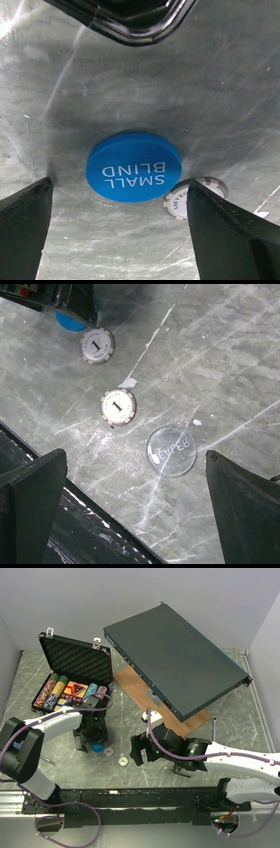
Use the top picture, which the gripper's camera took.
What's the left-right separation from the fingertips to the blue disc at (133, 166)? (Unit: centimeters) 0.8 right
